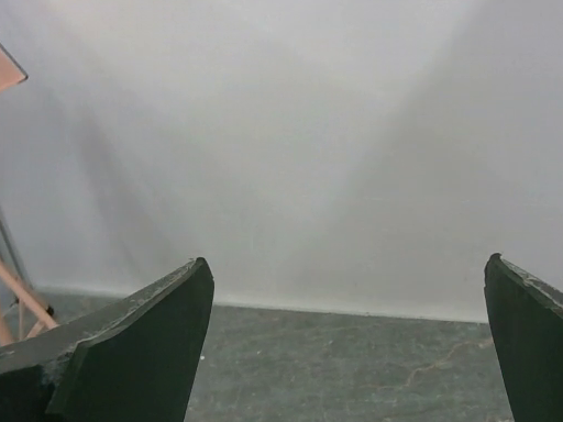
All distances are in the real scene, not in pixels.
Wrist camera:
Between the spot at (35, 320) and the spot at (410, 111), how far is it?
843 millimetres.
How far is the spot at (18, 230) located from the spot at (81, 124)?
326 millimetres.
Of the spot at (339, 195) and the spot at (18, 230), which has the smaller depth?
The spot at (339, 195).
